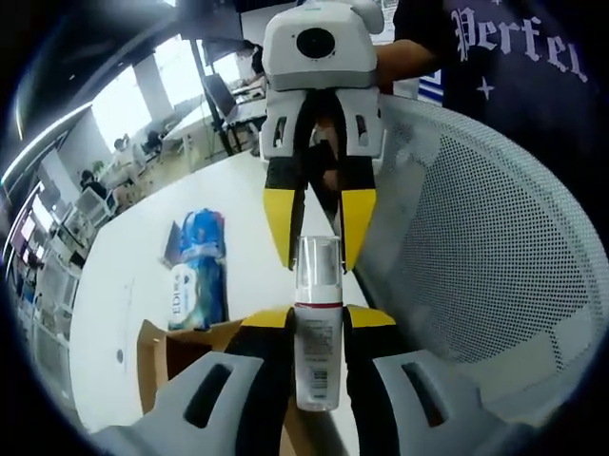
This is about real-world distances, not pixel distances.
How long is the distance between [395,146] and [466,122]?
0.11 m

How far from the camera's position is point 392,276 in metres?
0.27

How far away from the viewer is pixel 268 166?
123 millimetres

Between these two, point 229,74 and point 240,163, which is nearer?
point 240,163

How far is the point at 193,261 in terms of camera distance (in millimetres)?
313

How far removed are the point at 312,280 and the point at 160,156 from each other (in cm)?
485.5

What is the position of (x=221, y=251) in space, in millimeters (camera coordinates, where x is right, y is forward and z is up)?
(-191, 387, -65)

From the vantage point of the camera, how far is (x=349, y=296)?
29.7cm

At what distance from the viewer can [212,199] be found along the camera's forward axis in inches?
21.51

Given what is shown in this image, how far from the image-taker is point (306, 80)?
114 millimetres

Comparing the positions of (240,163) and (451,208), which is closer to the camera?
(451,208)

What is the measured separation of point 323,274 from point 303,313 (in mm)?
26

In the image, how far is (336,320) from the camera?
0.10 metres

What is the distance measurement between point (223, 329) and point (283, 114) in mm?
248

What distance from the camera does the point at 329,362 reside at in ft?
0.30

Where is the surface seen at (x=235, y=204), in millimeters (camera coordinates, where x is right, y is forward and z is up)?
(-205, 506, 41)

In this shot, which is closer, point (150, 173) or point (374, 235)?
point (374, 235)
